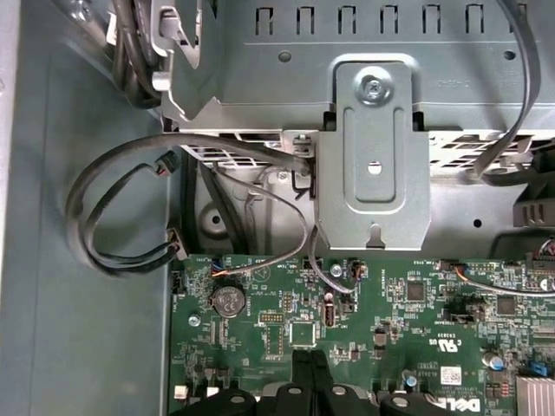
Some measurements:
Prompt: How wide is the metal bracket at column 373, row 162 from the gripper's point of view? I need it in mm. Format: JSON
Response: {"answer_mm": 49}

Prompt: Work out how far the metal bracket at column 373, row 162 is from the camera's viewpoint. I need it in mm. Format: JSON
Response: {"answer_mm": 150}

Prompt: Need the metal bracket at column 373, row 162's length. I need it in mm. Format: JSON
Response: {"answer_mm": 82}

